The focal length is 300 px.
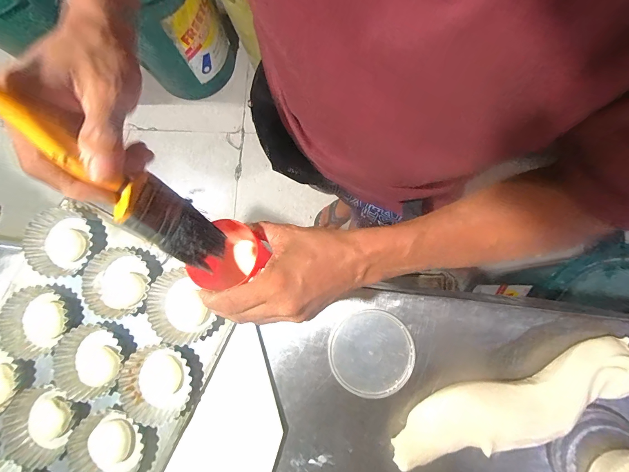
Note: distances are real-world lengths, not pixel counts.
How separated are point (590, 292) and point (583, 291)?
16mm

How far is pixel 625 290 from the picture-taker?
0.71 m

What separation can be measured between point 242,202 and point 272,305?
1.07 meters

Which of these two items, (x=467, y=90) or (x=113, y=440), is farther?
(x=113, y=440)

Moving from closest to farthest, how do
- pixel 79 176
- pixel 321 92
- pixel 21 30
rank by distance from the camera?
1. pixel 79 176
2. pixel 321 92
3. pixel 21 30

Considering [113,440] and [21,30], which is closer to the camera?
[113,440]

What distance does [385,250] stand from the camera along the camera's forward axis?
10.69 inches

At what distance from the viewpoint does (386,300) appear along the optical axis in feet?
1.43

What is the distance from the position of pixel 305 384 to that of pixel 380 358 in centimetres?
11.1

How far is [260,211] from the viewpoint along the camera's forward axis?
1278 millimetres

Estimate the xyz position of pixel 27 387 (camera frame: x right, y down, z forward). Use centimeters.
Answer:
(-40.2, 21.2, 42.5)

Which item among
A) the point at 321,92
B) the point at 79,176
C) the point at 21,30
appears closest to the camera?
the point at 79,176

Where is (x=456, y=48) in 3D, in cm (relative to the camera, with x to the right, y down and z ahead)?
(8.7, -11.5, 18.7)

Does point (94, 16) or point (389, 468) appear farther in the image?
point (389, 468)

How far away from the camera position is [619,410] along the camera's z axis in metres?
0.40

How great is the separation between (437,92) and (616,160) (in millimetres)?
127

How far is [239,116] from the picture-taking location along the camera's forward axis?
1347 mm

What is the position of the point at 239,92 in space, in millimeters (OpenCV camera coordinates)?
(-333, -637, 1352)

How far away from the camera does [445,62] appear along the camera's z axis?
198 mm

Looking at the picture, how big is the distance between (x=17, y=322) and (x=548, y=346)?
0.75 metres

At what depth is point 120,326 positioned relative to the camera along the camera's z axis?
43.9 centimetres

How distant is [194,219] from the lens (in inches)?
10.08
